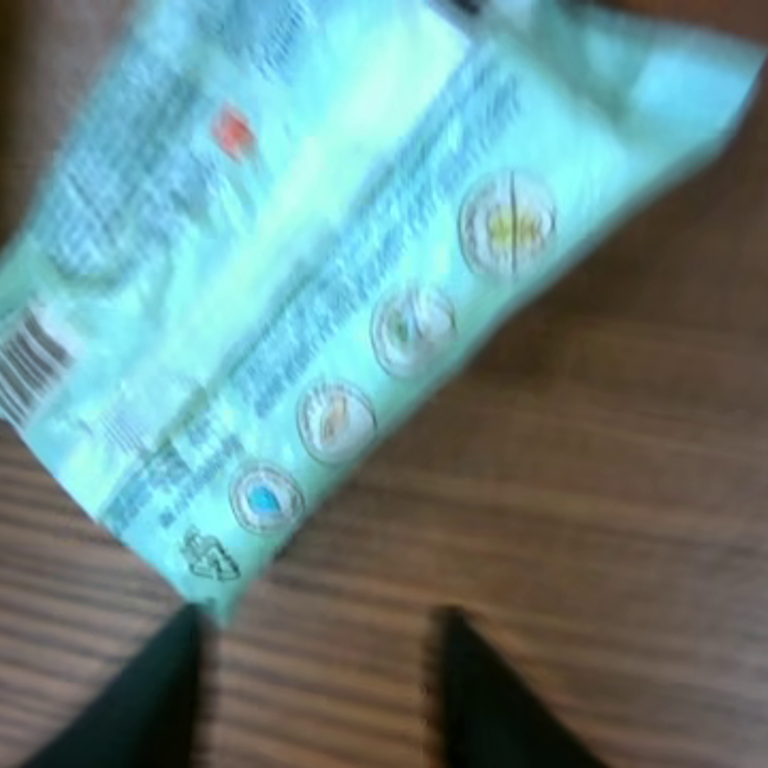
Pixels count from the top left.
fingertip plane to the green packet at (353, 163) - 30 mm
